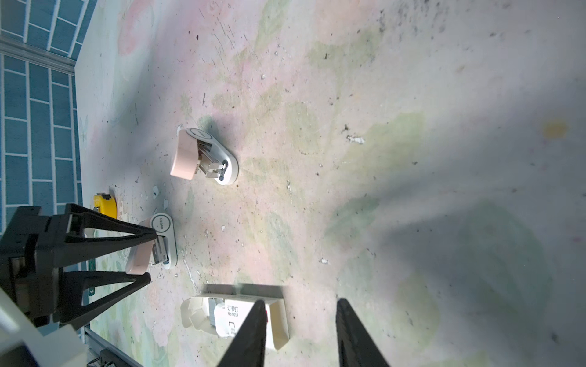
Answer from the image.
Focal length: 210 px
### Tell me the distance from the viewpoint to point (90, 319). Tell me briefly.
The depth at point (90, 319) is 7.8 inches.

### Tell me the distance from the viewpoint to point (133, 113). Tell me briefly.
The depth at point (133, 113) is 13.6 inches.

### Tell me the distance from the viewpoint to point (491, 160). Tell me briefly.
The depth at point (491, 160) is 3.7 inches.

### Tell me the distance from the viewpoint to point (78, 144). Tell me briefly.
The depth at point (78, 144) is 25.1 inches.

